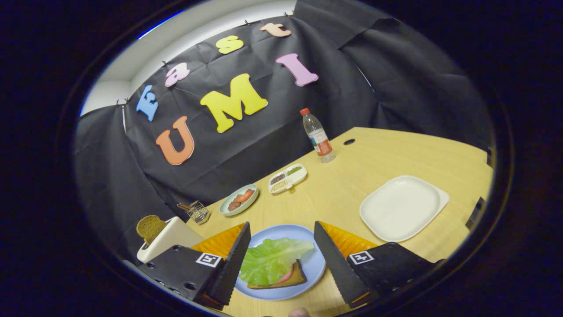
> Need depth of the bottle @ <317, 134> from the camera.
0.481 m
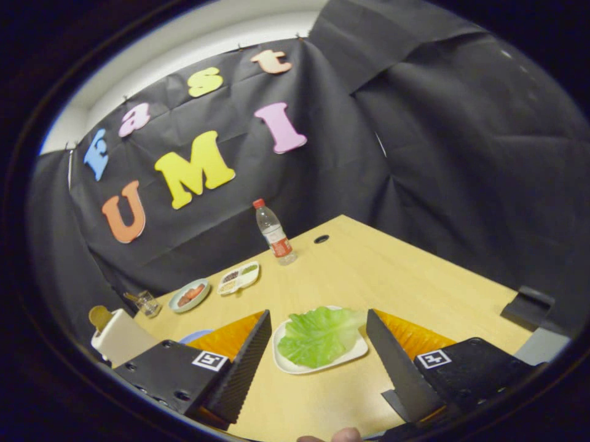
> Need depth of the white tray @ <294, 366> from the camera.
0.207 m
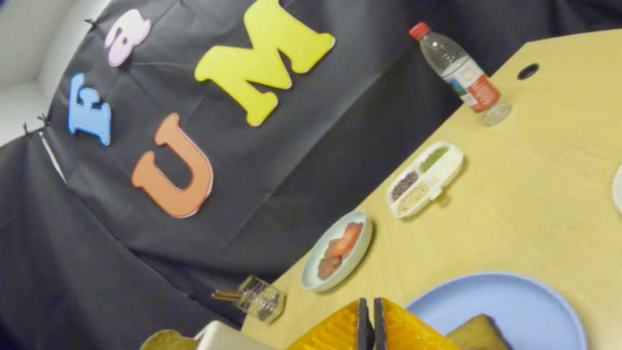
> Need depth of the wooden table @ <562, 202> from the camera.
0.197 m
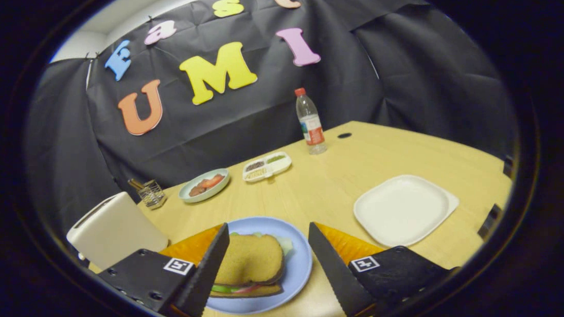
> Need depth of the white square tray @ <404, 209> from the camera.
0.181 m
